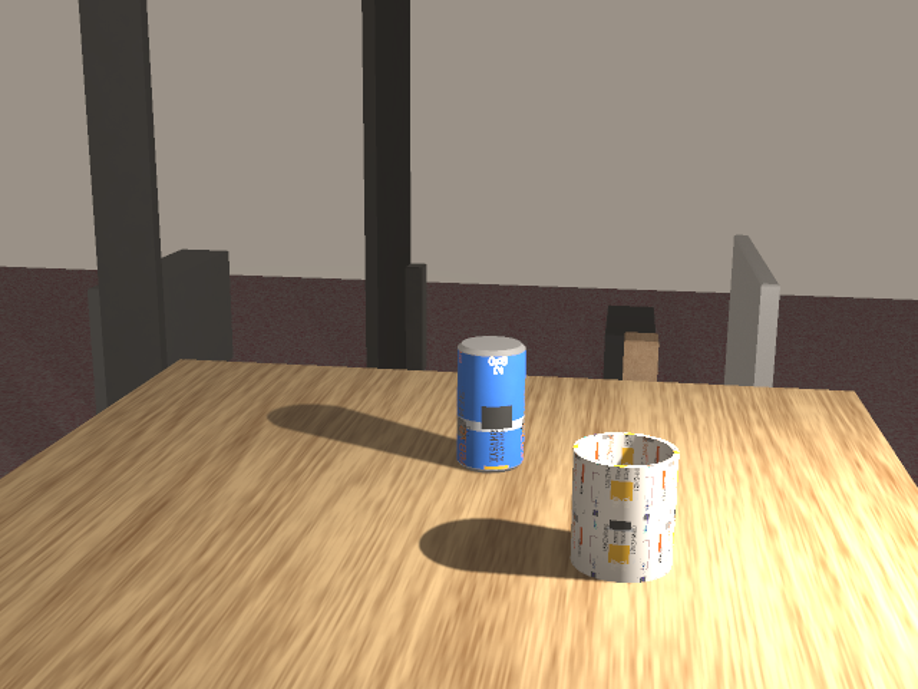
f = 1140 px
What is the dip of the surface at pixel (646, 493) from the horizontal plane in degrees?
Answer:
90°
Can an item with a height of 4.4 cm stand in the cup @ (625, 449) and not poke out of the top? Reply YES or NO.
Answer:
YES
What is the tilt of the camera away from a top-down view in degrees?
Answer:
76°
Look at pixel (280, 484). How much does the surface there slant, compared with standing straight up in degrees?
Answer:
90°
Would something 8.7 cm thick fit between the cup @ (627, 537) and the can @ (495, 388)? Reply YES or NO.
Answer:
YES
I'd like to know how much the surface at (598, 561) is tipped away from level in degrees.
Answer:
89°
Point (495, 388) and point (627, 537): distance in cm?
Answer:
25.5 cm
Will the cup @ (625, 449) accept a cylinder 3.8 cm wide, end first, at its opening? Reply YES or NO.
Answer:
YES
